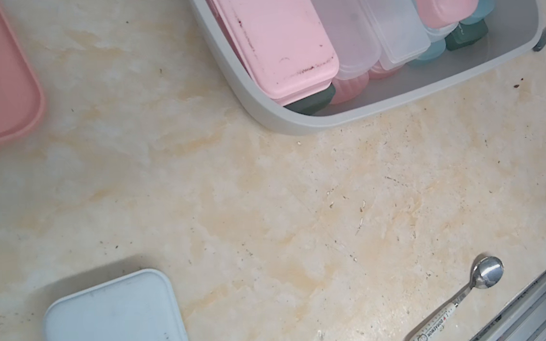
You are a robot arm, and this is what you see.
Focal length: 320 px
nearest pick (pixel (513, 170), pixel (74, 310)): Pixel (74, 310).
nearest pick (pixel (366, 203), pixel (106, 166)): Pixel (106, 166).
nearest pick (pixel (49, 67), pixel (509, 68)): Pixel (49, 67).
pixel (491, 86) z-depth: 47.2 cm.
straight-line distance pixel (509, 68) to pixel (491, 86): 6.3 cm.
